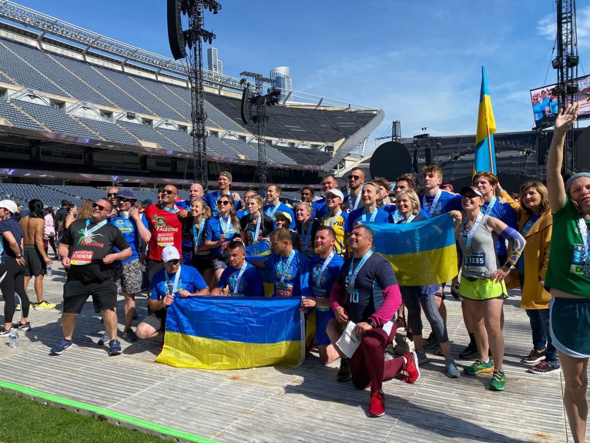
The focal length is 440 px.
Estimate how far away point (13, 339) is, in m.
5.629
